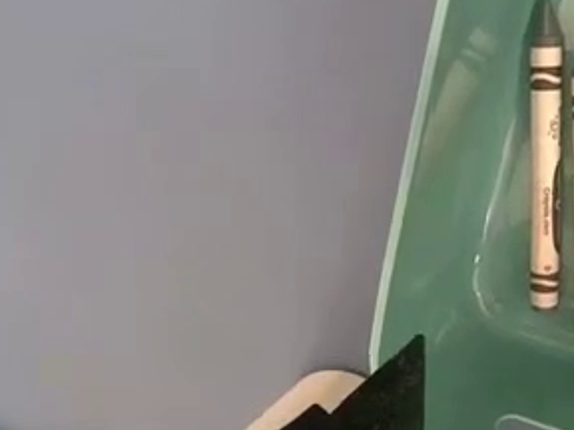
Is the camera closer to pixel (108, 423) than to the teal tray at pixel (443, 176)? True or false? False.
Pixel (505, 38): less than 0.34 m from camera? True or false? True.
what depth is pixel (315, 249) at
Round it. 23 cm.
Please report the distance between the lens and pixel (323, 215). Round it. 22 cm.
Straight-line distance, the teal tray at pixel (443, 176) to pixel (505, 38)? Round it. 4 cm.
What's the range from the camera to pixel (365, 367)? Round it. 23 cm.
